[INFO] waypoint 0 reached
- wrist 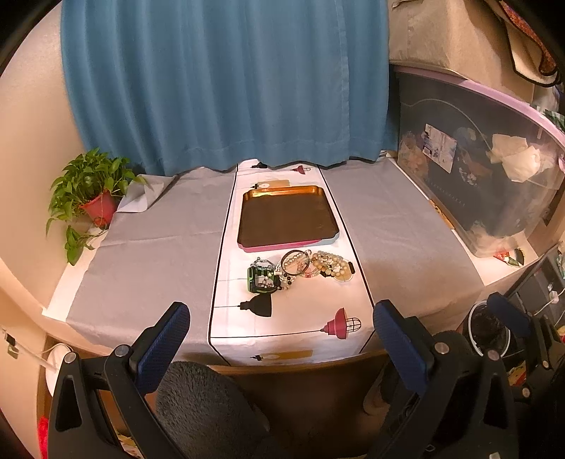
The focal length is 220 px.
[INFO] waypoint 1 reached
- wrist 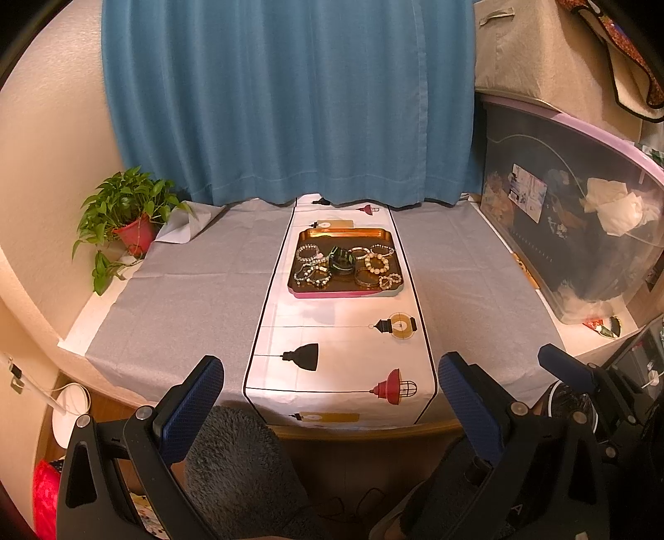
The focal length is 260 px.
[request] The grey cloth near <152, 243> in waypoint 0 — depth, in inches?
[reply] Roughly 22.4 in.
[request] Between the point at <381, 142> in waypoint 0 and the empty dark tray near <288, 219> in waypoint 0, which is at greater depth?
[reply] The point at <381, 142> in waypoint 0 is deeper.
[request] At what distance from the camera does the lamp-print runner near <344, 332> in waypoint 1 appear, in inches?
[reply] The camera is 18.4 in from the lamp-print runner near <344, 332> in waypoint 1.
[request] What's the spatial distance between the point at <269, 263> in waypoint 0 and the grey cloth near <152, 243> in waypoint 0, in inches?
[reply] 14.6 in or so.
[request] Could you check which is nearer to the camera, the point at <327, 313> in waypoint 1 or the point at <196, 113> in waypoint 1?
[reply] The point at <327, 313> in waypoint 1 is nearer the lens.
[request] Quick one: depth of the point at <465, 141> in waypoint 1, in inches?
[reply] Approximately 24.3 in.
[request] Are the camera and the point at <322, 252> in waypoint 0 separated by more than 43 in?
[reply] no
